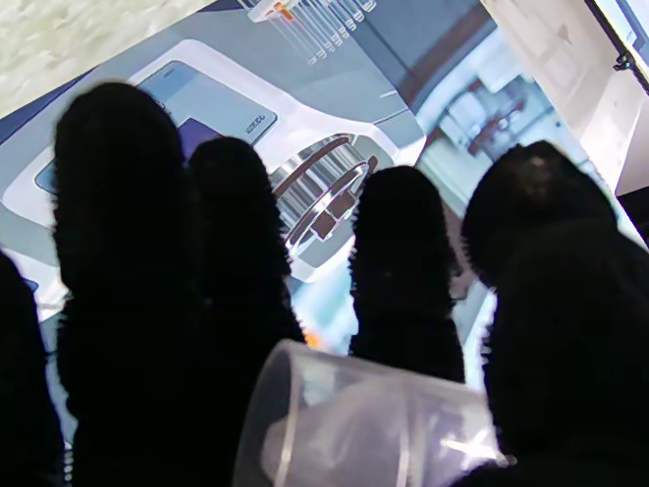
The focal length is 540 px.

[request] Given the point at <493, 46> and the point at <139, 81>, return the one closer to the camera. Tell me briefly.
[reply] Pretty sure it's the point at <139, 81>.
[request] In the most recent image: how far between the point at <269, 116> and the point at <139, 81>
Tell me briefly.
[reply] They're about 0.210 m apart.
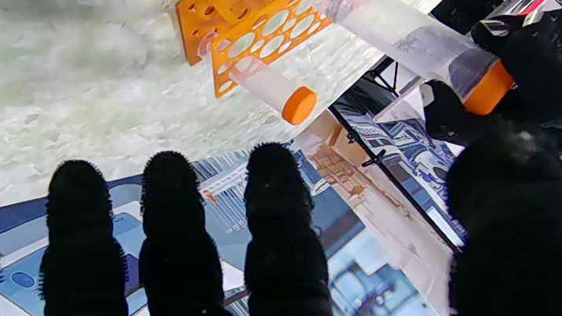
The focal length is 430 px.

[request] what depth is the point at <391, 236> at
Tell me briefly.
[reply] I'd estimate 2.710 m.
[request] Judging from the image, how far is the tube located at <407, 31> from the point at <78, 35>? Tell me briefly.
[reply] roughly 0.225 m
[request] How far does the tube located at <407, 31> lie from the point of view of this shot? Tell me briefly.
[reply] About 0.263 m from the camera.
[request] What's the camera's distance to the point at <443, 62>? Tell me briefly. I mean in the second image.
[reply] Close to 0.257 m.
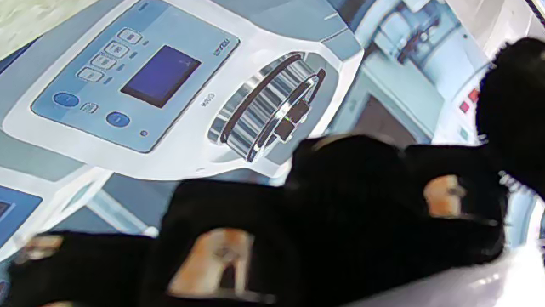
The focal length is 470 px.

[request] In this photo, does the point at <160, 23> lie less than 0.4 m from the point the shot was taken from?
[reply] No
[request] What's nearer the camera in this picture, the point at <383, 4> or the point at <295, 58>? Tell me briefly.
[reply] The point at <295, 58> is closer.
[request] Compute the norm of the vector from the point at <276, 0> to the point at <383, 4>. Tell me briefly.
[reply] approx 0.349 m
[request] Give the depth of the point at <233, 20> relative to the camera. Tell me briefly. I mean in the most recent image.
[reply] Depth: 0.915 m.
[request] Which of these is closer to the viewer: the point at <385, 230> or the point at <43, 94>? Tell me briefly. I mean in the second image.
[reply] Going with the point at <43, 94>.
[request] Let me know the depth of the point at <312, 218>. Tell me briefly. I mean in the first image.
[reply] I'd estimate 0.816 m.
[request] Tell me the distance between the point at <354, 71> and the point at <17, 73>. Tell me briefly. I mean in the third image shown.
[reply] About 0.683 m.
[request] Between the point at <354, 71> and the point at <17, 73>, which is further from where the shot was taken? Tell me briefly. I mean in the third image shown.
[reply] Looks like the point at <354, 71>.
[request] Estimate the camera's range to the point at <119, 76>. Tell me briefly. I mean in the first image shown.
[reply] Roughly 0.710 m from the viewpoint.
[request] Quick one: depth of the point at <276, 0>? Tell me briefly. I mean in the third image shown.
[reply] Estimated at 1.020 m.
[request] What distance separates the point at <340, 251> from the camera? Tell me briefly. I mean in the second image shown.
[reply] It's roughly 1.231 m from the lens.
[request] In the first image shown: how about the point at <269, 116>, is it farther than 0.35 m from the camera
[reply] Yes
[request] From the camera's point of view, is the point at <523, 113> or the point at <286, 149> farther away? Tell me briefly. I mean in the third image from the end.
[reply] The farther one is the point at <523, 113>.
